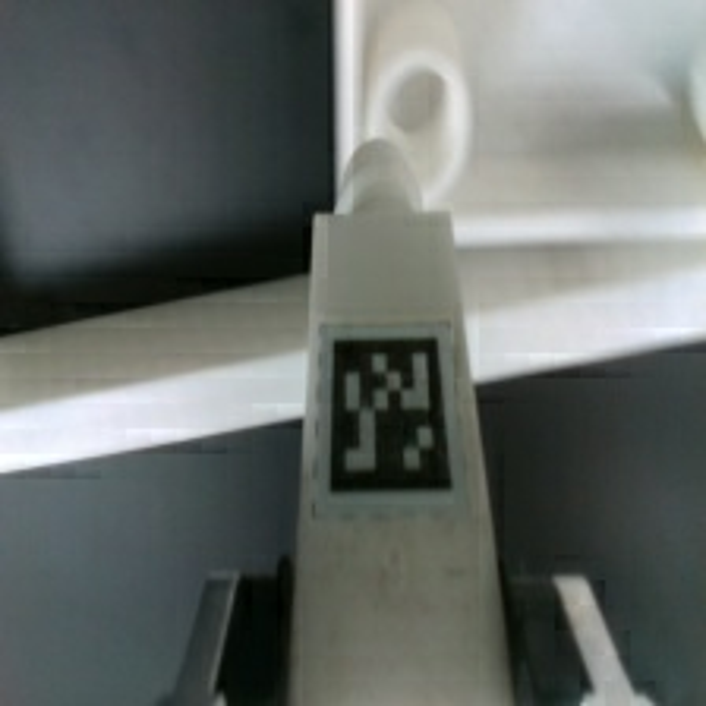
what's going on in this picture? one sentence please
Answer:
a gripper's fingers are on either side of a long pale piece with a rounded tip, which points toward a white part with a round hollow opening, and a white bar crosses behind it.
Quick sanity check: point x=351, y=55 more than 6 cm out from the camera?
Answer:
yes
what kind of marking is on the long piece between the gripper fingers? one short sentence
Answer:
it has a black and white blocky square-patterned tag on it.
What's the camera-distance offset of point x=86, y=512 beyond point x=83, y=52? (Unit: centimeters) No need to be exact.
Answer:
10 cm
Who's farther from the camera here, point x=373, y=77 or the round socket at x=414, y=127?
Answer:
the round socket at x=414, y=127
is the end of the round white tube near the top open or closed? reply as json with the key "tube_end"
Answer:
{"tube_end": "open"}
